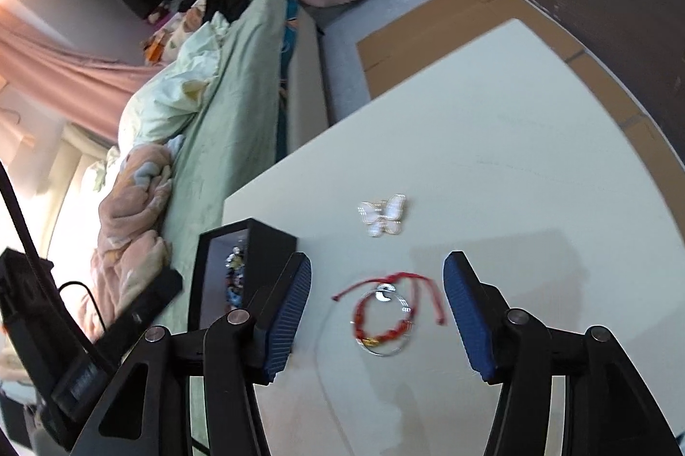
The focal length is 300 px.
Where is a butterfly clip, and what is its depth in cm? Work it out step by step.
Pixel: (383, 215)
Endpoints: (381, 201), (389, 234)
Apparent span = sqrt((389 - 381)**2 + (234 - 201)**2) = 34 px
True span ~ 2.7 cm
Distance from the camera = focal length * true span / apparent span = 300 * 2.7 / 34 = 23.8 cm
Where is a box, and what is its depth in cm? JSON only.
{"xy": [245, 253], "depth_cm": 22.6}
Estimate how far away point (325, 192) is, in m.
0.286
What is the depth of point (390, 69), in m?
1.022
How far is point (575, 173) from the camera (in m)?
0.161
